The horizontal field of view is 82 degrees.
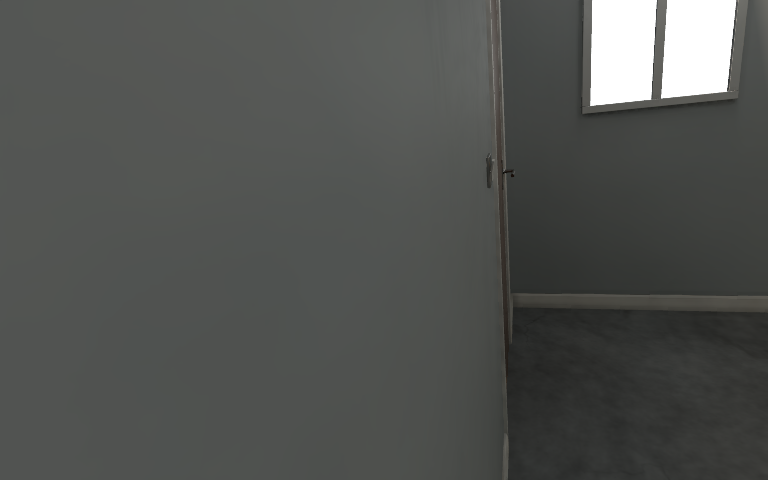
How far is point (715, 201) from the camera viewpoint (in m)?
2.504

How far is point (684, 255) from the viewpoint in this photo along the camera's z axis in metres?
2.634

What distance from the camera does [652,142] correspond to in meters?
2.501

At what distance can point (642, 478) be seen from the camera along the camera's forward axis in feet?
5.301

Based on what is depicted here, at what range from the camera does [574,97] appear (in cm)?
254.1

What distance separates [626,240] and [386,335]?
9.229 feet

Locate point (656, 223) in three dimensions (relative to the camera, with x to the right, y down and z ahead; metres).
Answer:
(1.611, -0.098, 2.623)

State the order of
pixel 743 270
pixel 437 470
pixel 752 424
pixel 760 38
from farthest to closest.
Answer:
1. pixel 743 270
2. pixel 760 38
3. pixel 752 424
4. pixel 437 470

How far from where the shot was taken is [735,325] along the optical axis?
2.499m

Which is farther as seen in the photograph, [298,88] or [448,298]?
[448,298]

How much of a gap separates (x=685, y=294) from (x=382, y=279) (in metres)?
3.038

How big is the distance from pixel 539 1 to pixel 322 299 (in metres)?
2.755

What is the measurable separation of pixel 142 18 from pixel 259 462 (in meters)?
0.142

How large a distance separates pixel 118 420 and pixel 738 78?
3.003m

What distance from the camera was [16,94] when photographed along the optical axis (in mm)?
84

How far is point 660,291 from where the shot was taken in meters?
2.733

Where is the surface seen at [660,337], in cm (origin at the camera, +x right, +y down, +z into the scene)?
(153.9, 54.3, 246.9)

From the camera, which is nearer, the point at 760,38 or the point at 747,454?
the point at 747,454

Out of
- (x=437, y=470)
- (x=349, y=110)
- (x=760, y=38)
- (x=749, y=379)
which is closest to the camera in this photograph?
(x=349, y=110)

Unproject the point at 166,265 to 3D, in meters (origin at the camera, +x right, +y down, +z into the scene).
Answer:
(-0.058, 0.007, 0.118)

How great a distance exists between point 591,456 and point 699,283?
1.534 metres

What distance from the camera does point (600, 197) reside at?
2665 millimetres

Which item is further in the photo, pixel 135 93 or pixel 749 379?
pixel 749 379
